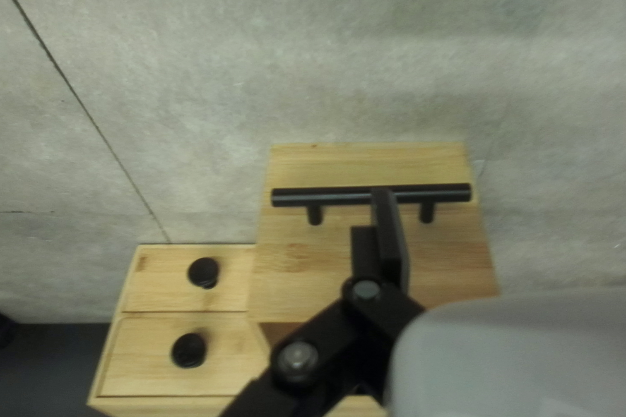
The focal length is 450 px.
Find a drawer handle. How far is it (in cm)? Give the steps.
Position in the image: (190, 344)
Edges: (188, 333), (188, 368)
Size in the image = 368 − 333 = 35 px
Physical size ≈ 3.0 cm
Depth = focal length × physical size / size in the image = 450 × 3.0 / 35 = 38.6 cm
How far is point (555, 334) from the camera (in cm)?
7.5
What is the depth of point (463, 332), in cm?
7.7
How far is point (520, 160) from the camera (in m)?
0.38
